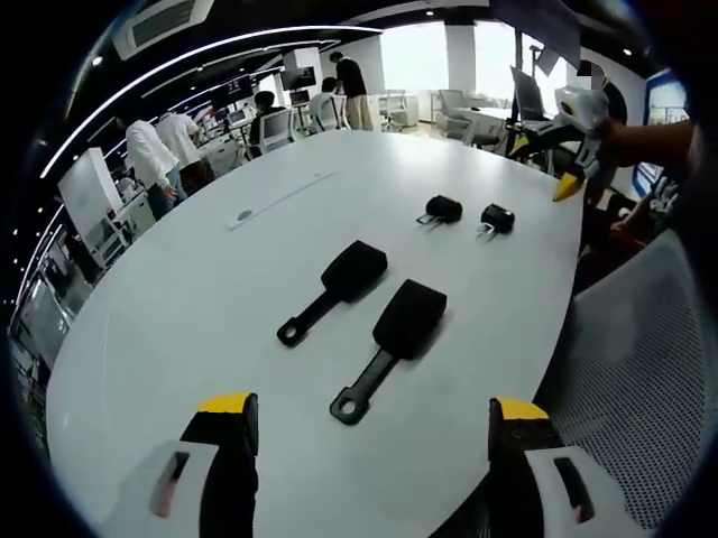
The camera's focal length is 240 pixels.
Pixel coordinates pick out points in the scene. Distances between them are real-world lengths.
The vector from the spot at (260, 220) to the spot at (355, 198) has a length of 7.9 inches.
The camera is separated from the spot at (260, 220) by 17.5 inches.
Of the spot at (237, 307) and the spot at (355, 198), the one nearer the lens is the spot at (237, 307).
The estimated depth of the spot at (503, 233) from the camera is 13.2 inches.
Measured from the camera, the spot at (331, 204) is 17.3 inches away.
